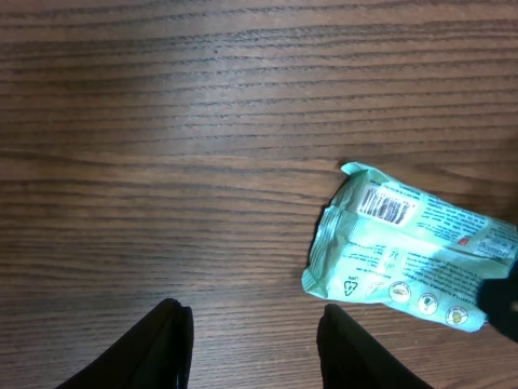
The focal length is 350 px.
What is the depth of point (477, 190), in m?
0.23
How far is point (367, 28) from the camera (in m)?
0.18
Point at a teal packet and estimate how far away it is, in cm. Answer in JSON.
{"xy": [407, 252], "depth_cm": 19.5}
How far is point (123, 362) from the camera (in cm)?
6.1
